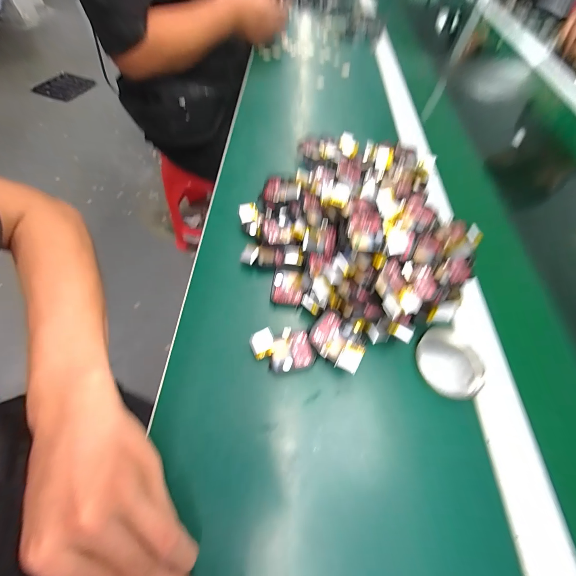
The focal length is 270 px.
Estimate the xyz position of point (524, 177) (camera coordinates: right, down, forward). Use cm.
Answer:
(97.9, -45.7, 112.1)

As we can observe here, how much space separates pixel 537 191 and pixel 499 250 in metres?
0.366

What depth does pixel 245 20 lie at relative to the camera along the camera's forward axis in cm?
60.4

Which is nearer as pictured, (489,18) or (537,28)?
(537,28)

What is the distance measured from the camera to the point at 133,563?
0.525ft

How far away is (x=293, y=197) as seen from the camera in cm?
33.6

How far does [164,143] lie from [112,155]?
1.052 meters

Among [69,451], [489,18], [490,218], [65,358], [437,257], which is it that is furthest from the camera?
[490,218]

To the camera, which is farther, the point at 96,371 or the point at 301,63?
the point at 301,63

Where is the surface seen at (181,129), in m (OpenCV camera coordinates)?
(-0.271, -0.403, 0.689)

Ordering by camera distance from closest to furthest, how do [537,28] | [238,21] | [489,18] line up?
[238,21] < [537,28] < [489,18]

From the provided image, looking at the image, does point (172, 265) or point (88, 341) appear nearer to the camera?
point (88, 341)

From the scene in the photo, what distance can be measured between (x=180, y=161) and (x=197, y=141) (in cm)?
15.5

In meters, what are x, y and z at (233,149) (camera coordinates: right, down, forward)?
(-0.090, -0.229, 0.449)

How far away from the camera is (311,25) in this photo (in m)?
0.758

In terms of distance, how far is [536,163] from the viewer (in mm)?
1064

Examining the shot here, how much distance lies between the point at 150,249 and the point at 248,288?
104.2 centimetres

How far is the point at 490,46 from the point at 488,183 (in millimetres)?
673

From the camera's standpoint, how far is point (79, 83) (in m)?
1.693

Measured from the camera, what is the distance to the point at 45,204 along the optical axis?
0.293m

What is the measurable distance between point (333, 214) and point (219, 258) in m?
0.144

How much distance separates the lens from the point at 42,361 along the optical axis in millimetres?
211

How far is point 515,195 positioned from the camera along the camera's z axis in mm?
1177
